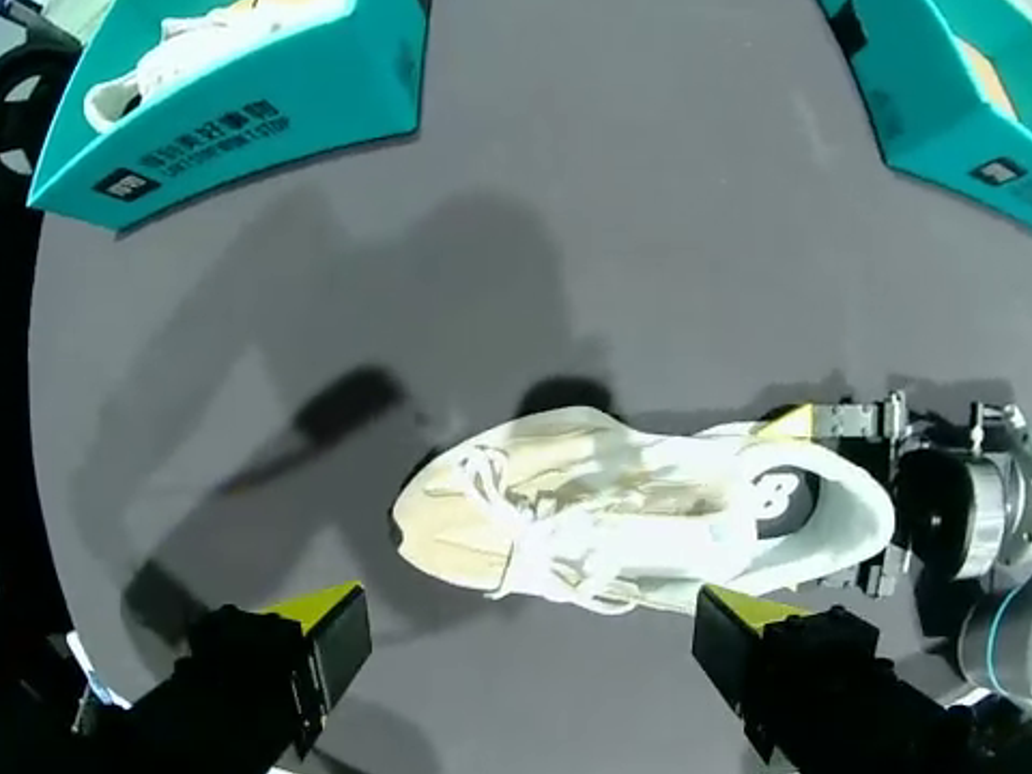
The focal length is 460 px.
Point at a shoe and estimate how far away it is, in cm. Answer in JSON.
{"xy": [583, 510], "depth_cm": 21.6}
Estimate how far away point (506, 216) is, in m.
0.286
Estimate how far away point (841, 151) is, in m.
0.273
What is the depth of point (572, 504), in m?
0.219
